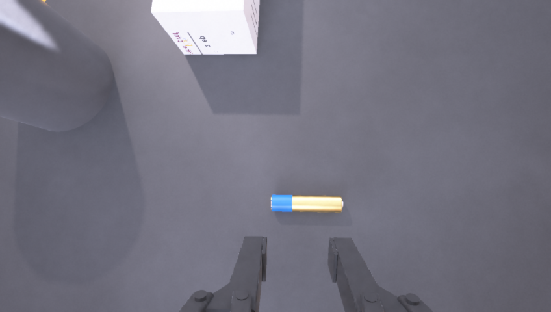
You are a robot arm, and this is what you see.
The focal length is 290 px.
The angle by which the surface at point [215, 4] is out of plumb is 90°.
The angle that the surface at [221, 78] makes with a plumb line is 90°.
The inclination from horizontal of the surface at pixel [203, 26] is 90°.
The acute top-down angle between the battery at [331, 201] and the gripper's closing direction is 0°.
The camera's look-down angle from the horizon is 79°.
